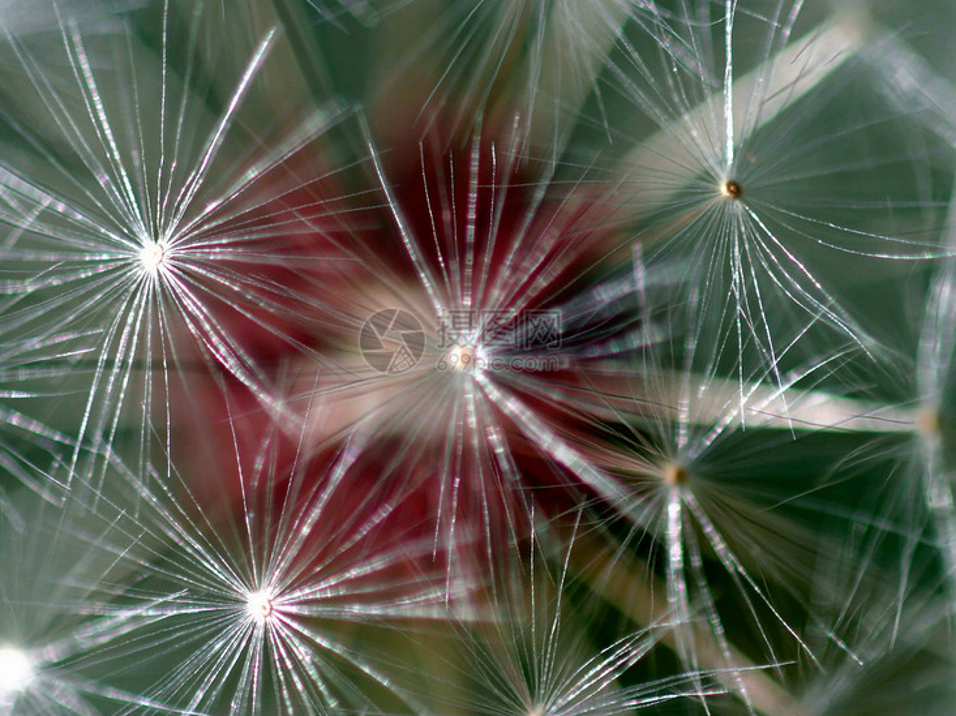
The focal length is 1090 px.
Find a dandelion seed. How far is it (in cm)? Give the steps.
Pixel: (154, 232)
Opposite edges: (64, 29), (260, 404)
Span in pixels = sqrt((260 - 64)^2 + (404 - 29)^2) = 423 px
Actual span ≈ 1.2 cm
Distance = focal length * actual span / span in pixels = 1090 * 1.2 / 423 = 3.1 cm
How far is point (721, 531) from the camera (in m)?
0.03
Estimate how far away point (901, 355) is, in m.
0.03
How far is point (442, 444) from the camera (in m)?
0.03
